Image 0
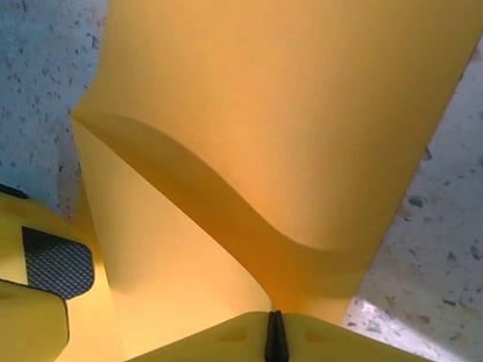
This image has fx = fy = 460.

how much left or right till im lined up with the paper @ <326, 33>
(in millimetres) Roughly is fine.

About 10 millimetres right.

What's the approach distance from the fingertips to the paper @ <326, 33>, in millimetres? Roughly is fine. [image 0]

29 millimetres forward.

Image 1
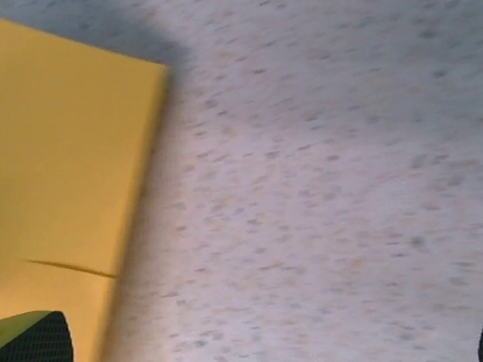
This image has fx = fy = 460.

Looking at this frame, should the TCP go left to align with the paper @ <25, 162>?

Yes.

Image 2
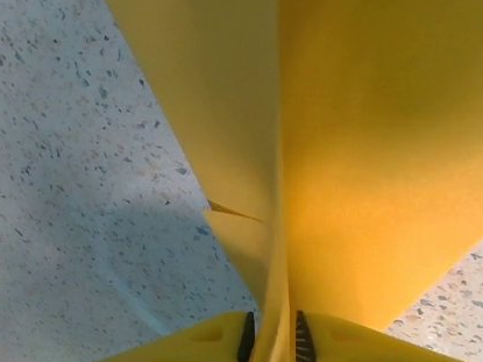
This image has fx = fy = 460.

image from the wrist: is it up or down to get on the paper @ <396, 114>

The gripper should go up.

